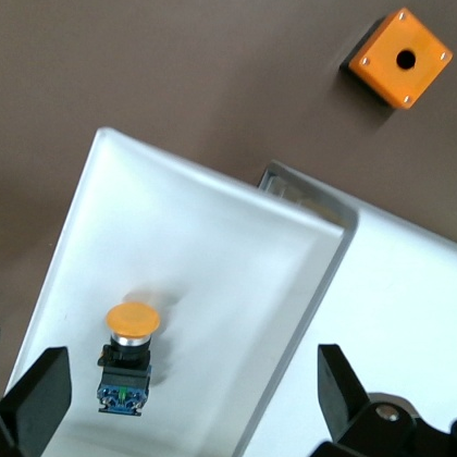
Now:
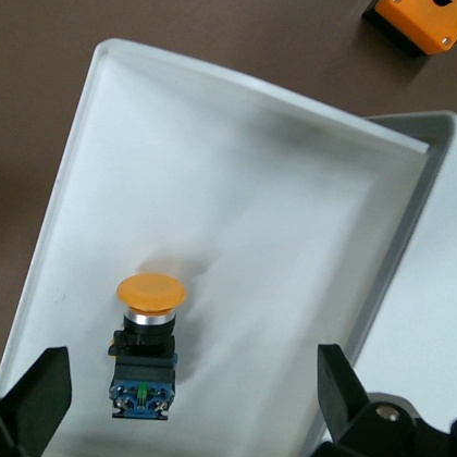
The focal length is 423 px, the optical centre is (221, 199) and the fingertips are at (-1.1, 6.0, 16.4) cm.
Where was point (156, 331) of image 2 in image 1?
[135, 350]
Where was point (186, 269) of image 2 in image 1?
[162, 300]
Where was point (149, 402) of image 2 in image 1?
[127, 401]
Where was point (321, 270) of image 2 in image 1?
[267, 306]
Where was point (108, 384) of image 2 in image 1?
[96, 386]
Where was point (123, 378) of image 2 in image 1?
[108, 383]
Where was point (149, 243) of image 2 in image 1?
[134, 279]
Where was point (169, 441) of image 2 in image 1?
[141, 430]
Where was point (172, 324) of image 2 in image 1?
[147, 344]
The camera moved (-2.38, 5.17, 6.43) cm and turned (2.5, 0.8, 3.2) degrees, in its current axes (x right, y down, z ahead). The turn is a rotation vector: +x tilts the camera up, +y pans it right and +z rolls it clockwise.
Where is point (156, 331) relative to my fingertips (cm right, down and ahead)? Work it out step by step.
Match in image 1: (135, 350)
Lens distortion: small
Without the rotation = (135, 350) rotated by (-2.5, -0.8, -3.2) degrees = (137, 376)
Shift in y = 376 - 331 = 45 px
Pixels from centre = 376 - 199 = 177 px
Depth = (focal length · move down - pixels from centre · move ahead) / shift = (423 · 5.17 - 177 · 6.43) / 45 = (2186.91 - 1138.11) / 45 = 1048.8 / 45 = 23.3 cm
Right of the camera = (x - centre x) · depth / focal length = (156 - 221) · 23.3 / 423 = -3.6 cm
Down from the camera = (y - centre y) · depth / focal length = (331 - 199) · 23.3 / 423 = 7.3 cm
Offset = (right, down, depth) - fingertips = (-3.6, 7.3, 23.3) - (-1.1, 6.0, 16.4) = (-2.5, 1.3, 6.9) cm
Is that point where the fingertips would close? no
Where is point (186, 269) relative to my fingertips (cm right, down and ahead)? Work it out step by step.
Match in image 1: (162, 300)
Lens distortion: small
Without the rotation = (162, 300) rotated by (-2.5, -0.8, -3.2) degrees = (162, 323)
Shift in y = 323 - 269 = 54 px
Pixels from centre = 323 - 199 = 124 px
Depth = (focal length · move down - pixels from centre · move ahead) / shift = (423 · 5.17 - 124 · 6.43) / 54 = (2186.91 - 797.32) / 54 = 1389.59 / 54 = 25.7 cm
Right of the camera = (x - centre x) · depth / focal length = (186 - 221) · 25.7 / 423 = -2.1 cm
Down from the camera = (y - centre y) · depth / focal length = (269 - 199) · 25.7 / 423 = 4.3 cm
Offset = (right, down, depth) - fingertips = (-2.1, 4.3, 25.7) - (-1.1, 6.0, 16.4) = (-1.0, -1.7, 9.3) cm
Is that point where the fingertips would close? no
